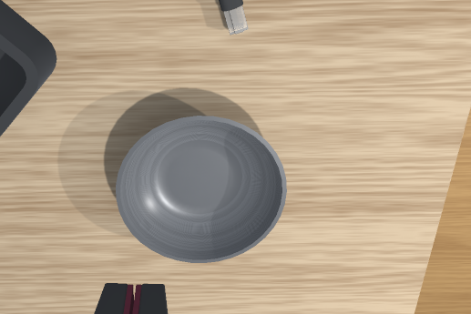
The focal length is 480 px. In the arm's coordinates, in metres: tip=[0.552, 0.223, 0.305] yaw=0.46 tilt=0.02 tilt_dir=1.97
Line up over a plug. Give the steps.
Plug: at (234, 15)
Going straight down, the gripper lands at: (165, 56)
Gap right in the image ≈ 0.042 m
Gap up in the image ≈ 0.028 m
Image right, in the arm's axes = (cos(yaw), sin(yaw)) = (cos(0.46), sin(0.46)) = (0.896, 0.444)
Image up, in the arm's axes = (-sin(yaw), cos(yaw)) = (-0.444, 0.896)
Move = gap right · image right + gap up · image up = 0.042 · (0.896, 0.444) + 0.028 · (-0.444, 0.896) = (0.025, 0.044) m
Goal = tip + move = (0.552, 0.223) + (0.025, 0.044) = (0.577, 0.267) m
Length of the move = √(0.025² + 0.044²) = 0.051 m
Already lined up (within 0.02 m)? 0.051 ≥ 0.02, so no
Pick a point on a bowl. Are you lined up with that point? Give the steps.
Bowl: at (200, 189)
Going straight down, the gripper lands at: (165, 56)
Gap right in the image ≈ 0.025 m
Gap up in the image ≈ -0.097 m
Image right, in the arm's axes = (cos(yaw), sin(yaw)) = (cos(0.46), sin(0.46)) = (0.896, 0.444)
Image up, in the arm's axes = (-sin(yaw), cos(yaw)) = (-0.444, 0.896)
Move = gap right · image right + gap up · image up = 0.025 · (0.896, 0.444) + (-0.097) · (-0.444, 0.896) = (0.065, -0.076) m
Goal = tip + move = (0.552, 0.223) + (0.065, -0.076) = (0.617, 0.147) m
Length of the move = √(0.065² + (-0.076)²) = 0.100 m
Lined up (within 0.02 m)? 0.100 ≥ 0.02, so no
